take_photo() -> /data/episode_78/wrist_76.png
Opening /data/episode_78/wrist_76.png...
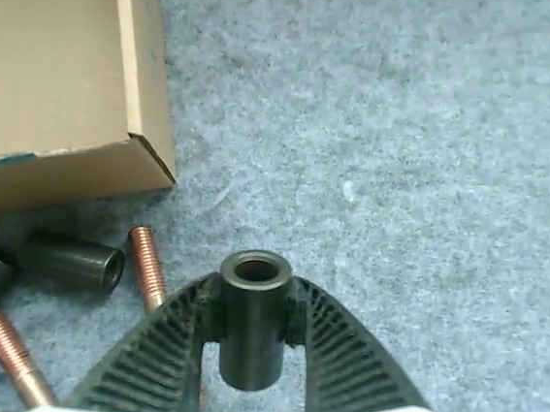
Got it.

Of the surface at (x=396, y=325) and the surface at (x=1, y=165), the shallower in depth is the surface at (x=1, y=165).
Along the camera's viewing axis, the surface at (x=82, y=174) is 156mm out.
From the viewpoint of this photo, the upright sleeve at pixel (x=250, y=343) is 115mm away.
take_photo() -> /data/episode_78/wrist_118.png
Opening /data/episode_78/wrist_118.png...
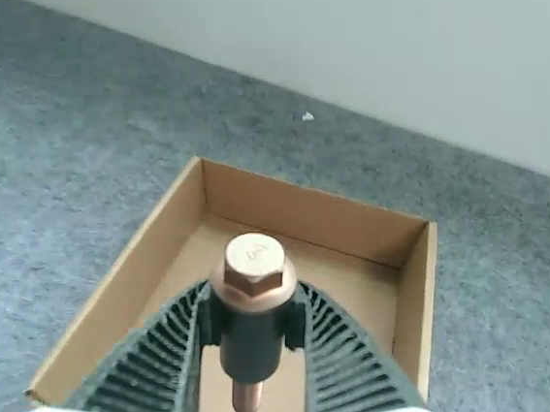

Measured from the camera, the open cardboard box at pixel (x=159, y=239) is 245mm away.
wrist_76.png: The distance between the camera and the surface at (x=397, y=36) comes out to 203mm.
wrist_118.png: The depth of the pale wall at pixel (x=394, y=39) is 340mm.
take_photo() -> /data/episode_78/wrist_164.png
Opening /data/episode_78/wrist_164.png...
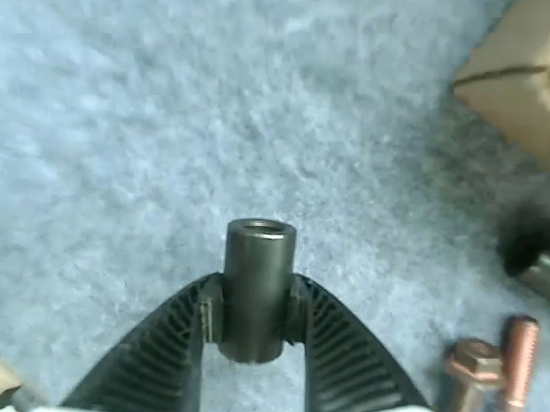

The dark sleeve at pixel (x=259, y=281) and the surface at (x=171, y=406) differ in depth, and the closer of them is the surface at (x=171, y=406).
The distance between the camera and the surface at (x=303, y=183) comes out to 146mm.
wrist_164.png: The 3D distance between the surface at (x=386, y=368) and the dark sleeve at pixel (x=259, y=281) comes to 36mm.
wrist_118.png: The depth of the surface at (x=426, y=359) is 192mm.
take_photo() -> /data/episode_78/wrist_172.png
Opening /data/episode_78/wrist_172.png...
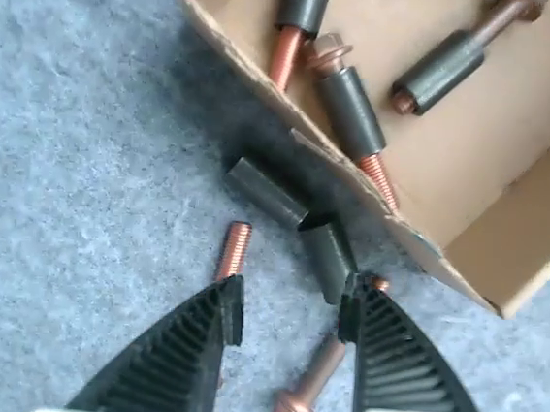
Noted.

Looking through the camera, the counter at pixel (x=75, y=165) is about 170mm away.
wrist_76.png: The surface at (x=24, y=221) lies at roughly 185mm from the camera.
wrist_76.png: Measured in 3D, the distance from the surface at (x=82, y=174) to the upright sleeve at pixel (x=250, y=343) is 88mm.
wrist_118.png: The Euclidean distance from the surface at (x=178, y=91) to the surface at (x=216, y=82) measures 38mm.
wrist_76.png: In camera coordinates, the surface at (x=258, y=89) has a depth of 198mm.
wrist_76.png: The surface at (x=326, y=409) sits 80mm from the camera.
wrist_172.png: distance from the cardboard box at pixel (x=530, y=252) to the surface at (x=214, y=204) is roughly 120mm
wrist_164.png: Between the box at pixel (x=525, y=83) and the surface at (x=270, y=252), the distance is 67mm.
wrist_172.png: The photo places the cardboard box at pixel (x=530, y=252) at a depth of 157mm.
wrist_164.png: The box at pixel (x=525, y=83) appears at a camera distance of 91mm.
